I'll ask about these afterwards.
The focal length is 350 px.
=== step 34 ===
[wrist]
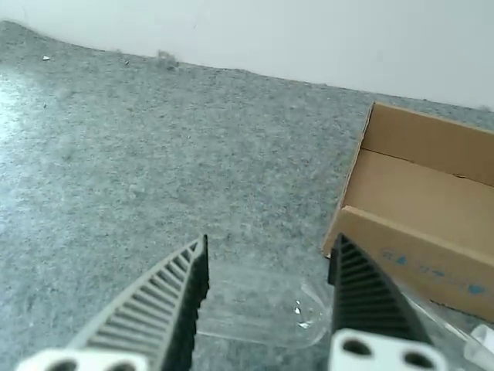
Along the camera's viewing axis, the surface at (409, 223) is 29.1 cm out.
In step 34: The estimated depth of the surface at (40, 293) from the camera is 22.8 cm.
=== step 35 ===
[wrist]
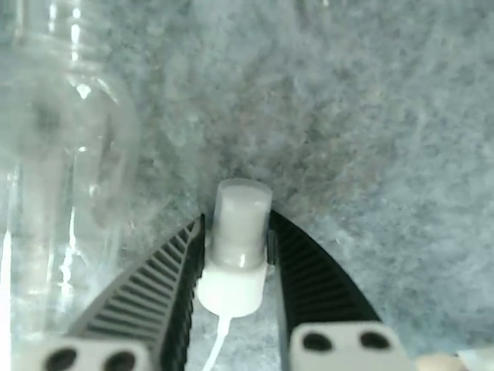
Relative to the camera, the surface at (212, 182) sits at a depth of 12.0 cm.
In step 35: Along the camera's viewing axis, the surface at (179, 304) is 9.5 cm out.
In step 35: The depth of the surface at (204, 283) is 12.6 cm.
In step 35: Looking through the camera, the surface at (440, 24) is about 9.9 cm away.
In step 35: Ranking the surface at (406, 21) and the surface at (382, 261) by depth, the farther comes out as the surface at (382, 261).
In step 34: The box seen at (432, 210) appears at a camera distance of 30.3 cm.
